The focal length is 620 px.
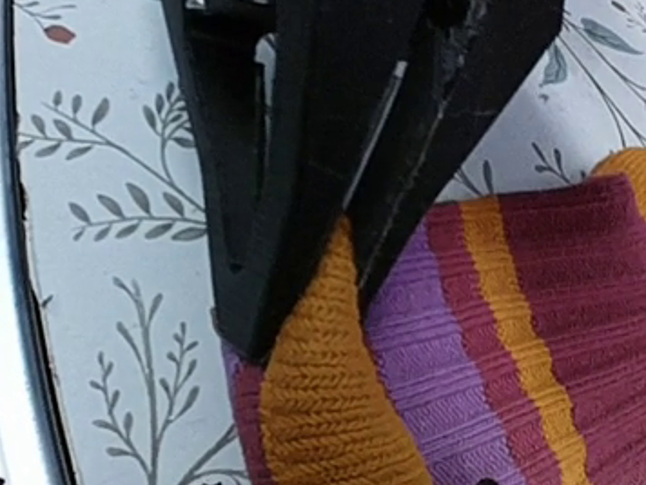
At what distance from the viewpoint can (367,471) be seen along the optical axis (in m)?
0.095

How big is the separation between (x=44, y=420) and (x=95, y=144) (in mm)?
63

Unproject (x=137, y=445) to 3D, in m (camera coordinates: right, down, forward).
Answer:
(-0.035, 0.039, 0.110)

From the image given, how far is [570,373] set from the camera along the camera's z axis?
13.2 centimetres

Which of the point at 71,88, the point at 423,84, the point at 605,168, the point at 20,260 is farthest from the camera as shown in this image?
the point at 605,168

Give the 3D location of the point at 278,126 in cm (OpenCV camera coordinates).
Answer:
(-0.6, -1.6, 8.7)

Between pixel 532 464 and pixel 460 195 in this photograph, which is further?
pixel 460 195

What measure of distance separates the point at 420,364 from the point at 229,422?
0.040 metres

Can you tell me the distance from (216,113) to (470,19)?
0.167 feet

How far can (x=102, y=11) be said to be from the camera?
152 millimetres

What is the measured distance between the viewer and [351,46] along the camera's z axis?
0.258ft

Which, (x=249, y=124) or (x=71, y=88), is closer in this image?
(x=249, y=124)

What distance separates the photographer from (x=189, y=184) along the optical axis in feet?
0.451

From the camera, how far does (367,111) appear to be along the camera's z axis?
0.086 m

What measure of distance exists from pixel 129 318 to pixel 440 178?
0.067 m

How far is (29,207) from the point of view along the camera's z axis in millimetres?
124

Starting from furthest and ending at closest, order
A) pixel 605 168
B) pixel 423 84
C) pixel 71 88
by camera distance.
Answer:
pixel 605 168 → pixel 71 88 → pixel 423 84

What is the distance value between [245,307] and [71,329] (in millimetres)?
39

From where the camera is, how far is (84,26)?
14.8cm

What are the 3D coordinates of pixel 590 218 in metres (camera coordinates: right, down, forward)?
(0.068, -0.005, 0.148)

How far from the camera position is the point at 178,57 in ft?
0.379

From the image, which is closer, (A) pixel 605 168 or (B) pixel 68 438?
(B) pixel 68 438

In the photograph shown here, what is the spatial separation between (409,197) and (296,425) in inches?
1.63
